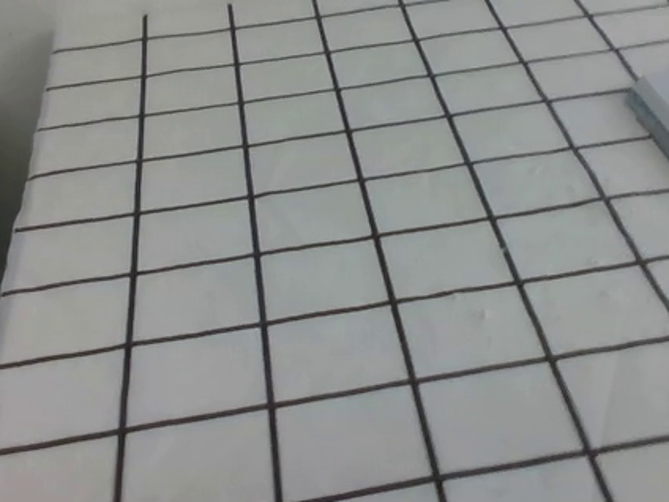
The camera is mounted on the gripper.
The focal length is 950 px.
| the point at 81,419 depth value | 33cm. |
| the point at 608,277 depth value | 36cm. |
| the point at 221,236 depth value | 40cm. |
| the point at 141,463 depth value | 31cm. |
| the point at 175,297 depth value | 37cm. |
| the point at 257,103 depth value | 47cm. |
